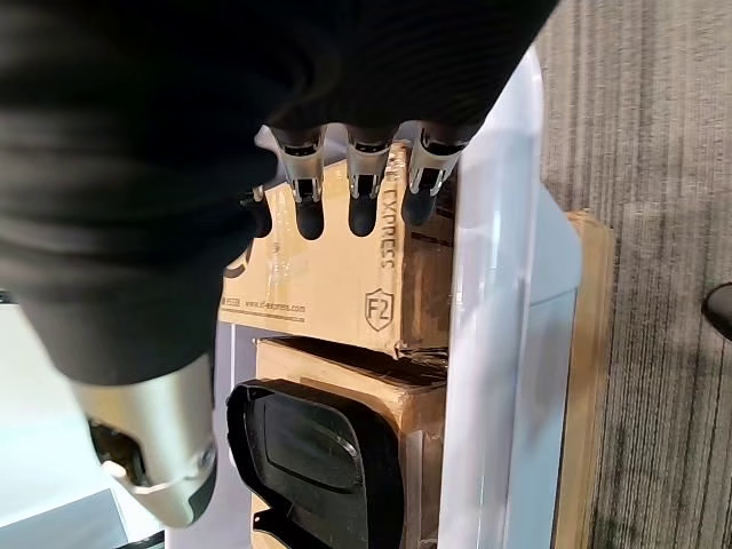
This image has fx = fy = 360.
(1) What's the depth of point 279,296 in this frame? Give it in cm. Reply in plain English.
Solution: The range from the camera to point 279,296 is 32.6 centimetres.
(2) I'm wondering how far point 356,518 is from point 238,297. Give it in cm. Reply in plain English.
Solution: The vector from point 238,297 to point 356,518 has a length of 22.9 centimetres.
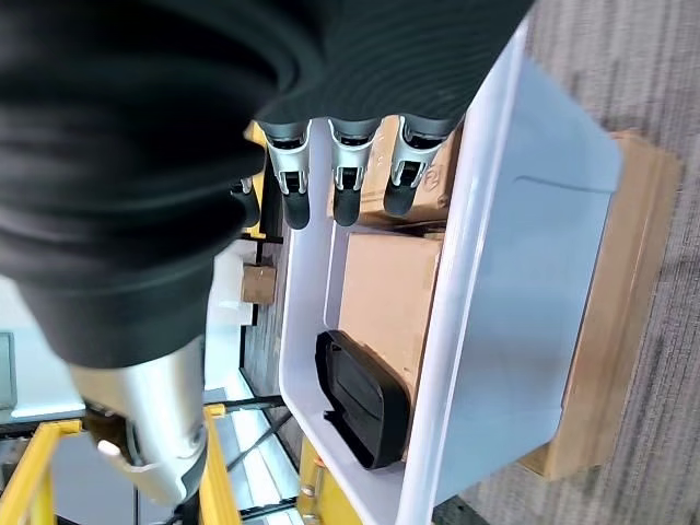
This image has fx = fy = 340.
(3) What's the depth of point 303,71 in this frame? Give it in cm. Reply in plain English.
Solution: The range from the camera to point 303,71 is 6.3 centimetres.
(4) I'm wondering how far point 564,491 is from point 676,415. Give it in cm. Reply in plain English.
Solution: The vector from point 676,415 to point 564,491 has a length of 22.2 centimetres.
